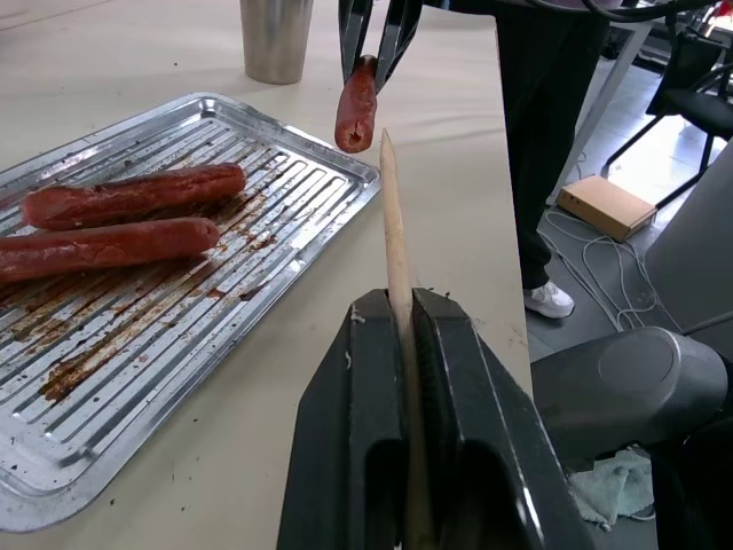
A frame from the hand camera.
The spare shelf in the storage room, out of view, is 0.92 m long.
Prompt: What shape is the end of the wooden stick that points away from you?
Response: It tapers to a point.

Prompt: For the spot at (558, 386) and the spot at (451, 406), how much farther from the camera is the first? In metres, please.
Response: 0.331 meters.

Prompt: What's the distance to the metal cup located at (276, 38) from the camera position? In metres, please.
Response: 0.350 meters.

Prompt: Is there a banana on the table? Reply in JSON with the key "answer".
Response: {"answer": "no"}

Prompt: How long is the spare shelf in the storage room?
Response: The spare shelf is 0.92 m long.

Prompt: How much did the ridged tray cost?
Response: Can't tell from the photo.

